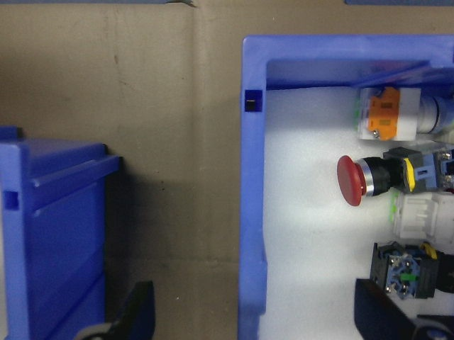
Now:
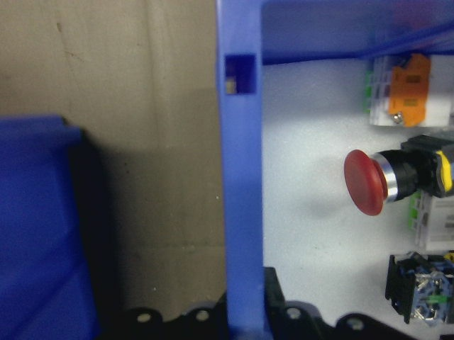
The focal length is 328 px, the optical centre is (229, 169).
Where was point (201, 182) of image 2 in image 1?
[228, 203]
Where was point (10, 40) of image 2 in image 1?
[73, 68]
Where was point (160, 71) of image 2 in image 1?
[200, 102]
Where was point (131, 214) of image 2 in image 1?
[163, 228]
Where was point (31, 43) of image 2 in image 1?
[90, 72]
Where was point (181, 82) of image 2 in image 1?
[217, 113]
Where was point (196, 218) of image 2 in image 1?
[221, 235]
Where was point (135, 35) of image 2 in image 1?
[181, 70]
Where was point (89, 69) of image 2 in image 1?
[138, 96]
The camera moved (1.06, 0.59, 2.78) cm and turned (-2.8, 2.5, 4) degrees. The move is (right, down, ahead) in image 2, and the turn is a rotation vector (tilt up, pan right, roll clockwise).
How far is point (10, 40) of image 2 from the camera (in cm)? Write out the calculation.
Same point in image 1: (73, 68)
Lens distortion: small
Corrected for the turn = (73, 68) rotated by (2.8, -2.5, -4) degrees = (45, 60)
Disparity in x = 45 − 10 = 35 px
Pixels from centre = 45 − 229 = -184 px
Depth = (focal length × move right − pixels from centre × move ahead) / disparity = (328 × 1.06 − (-184) × 2.78) / 35 = (347.68 − (-511.52)) / 35 = 859.2 / 35 = 24.5 cm
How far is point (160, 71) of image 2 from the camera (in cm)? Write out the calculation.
Same point in image 1: (200, 102)
Lens distortion: small
Corrected for the turn = (200, 102) rotated by (2.8, -2.5, -4) degrees = (180, 87)
Disparity in x = 180 − 160 = 20 px
Pixels from centre = 180 − 229 = -49 px
Depth = (focal length × move right − pixels from centre × move ahead) / disparity = (328 × 1.06 − (-49) × 2.78) / 20 = (347.68 − (-136.22)) / 20 = 483.9 / 20 = 24.2 cm
